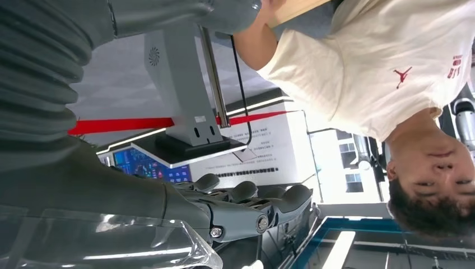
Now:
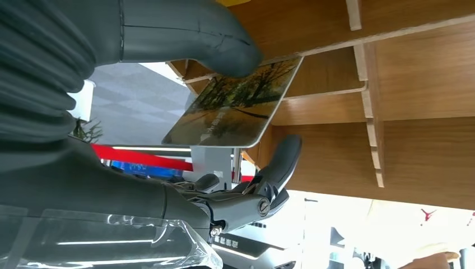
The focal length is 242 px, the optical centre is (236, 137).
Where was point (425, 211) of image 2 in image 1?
[404, 66]
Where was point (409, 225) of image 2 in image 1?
[391, 87]
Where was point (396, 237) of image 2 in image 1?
[381, 105]
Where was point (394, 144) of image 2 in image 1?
out of view
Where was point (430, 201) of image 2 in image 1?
out of view
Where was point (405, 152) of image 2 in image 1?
out of view
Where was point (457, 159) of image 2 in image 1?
out of view
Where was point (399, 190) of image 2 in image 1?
out of view
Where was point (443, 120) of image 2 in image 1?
out of view
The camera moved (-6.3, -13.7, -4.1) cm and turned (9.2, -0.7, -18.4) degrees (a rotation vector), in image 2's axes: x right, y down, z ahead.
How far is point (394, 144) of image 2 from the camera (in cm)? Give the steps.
Same point in image 1: out of view, so can't triangulate
Estimated depth ≈ 18.4 cm
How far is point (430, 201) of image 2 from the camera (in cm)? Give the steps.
Same point in image 1: out of view, so can't triangulate
Estimated depth ≈ 16.3 cm
